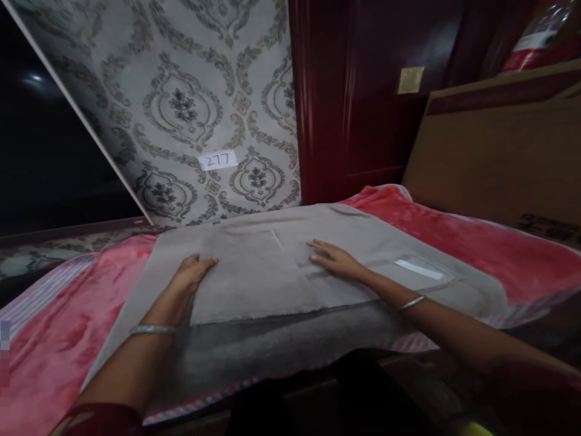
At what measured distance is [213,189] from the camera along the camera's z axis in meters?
0.70

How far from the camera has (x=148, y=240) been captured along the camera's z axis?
2.106ft

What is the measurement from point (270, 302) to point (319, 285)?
0.13m

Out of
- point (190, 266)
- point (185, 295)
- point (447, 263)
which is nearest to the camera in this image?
point (185, 295)

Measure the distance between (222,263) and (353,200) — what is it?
655mm

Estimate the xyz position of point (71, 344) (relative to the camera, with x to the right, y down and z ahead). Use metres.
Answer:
(-0.436, 0.331, 0.324)

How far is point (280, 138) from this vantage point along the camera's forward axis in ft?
2.26

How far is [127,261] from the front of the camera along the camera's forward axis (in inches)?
21.79

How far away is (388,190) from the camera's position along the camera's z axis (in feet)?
3.00

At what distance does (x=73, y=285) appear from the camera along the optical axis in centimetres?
46.4

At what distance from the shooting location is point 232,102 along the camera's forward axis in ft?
1.87

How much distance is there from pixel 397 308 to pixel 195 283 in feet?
1.16

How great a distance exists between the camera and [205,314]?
304 mm

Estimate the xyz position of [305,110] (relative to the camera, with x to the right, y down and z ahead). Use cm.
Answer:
(4.2, -46.1, 65.1)

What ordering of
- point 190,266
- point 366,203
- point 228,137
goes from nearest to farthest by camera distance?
point 190,266
point 228,137
point 366,203

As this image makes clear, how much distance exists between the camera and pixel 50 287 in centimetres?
48.4

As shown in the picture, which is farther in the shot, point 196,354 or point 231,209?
point 231,209

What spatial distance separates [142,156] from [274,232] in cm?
53.5

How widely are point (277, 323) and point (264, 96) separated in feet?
2.58

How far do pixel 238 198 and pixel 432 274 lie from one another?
0.65 m

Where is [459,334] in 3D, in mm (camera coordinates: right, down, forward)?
(213, 197, 292)

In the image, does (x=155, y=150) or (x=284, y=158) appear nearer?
(x=155, y=150)

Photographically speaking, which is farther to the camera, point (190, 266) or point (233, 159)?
point (233, 159)
